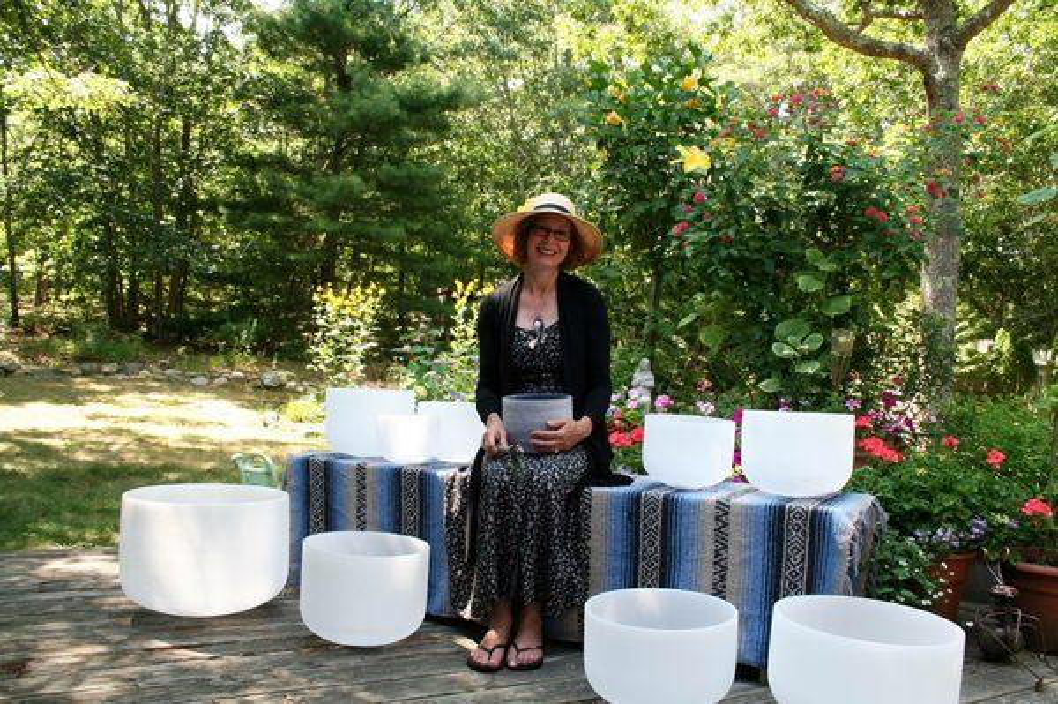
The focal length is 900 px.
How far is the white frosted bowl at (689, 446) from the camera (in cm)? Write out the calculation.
Opposite edges: (641, 451), (734, 451)
Physical size ≈ 22.4 cm
Size in the image = 734 - 641 = 93 px
Depth = focal length * physical size / size in the image = 900 * 22.4 / 93 = 216.8 cm
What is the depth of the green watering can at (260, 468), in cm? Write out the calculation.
Opposite edges: (234, 467), (281, 471)
Physical size ≈ 14.8 cm
Size in the image = sqrt((281 - 234)^2 + (471 - 467)^2) = 47 px
Depth = focal length * physical size / size in the image = 900 * 14.8 / 47 = 283.4 cm
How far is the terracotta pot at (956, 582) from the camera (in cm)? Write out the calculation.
Opposite edges: (962, 552), (941, 616)
Physical size ≈ 17.5 cm
Size in the image = sqrt((962 - 941)^2 + (616 - 552)^2) = 67 px
Depth = focal length * physical size / size in the image = 900 * 17.5 / 67 = 235.1 cm
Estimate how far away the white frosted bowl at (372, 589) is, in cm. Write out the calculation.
Opposite edges: (298, 589), (428, 589)
Physical size ≈ 29.2 cm
Size in the image = 428 - 298 = 130 px
Depth = focal length * physical size / size in the image = 900 * 29.2 / 130 = 202.2 cm
